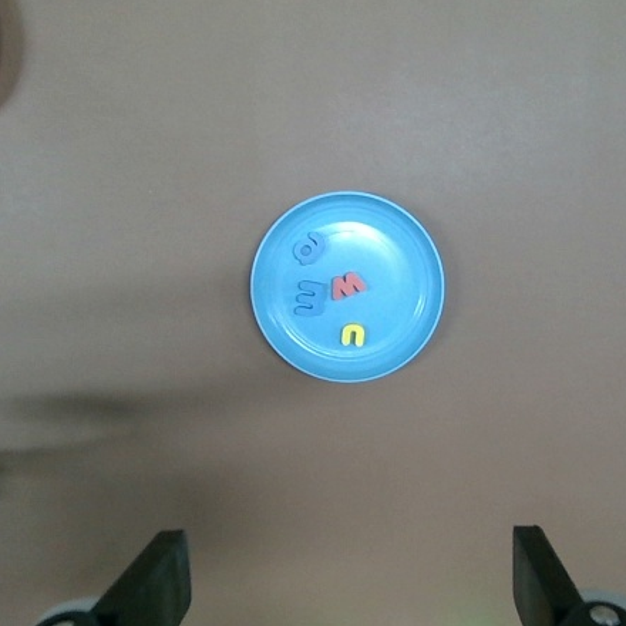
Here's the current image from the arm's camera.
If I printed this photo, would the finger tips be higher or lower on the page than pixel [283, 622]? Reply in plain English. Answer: In the photo, the finger tips appear higher than pixel [283, 622].
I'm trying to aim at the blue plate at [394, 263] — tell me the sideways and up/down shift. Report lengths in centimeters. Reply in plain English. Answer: Shift 2.1cm right and 8.6cm up.
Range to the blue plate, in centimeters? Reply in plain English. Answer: That's 57.8cm.
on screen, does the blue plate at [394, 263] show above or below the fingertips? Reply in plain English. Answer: The blue plate at [394, 263] appears above the fingertips in the photo.
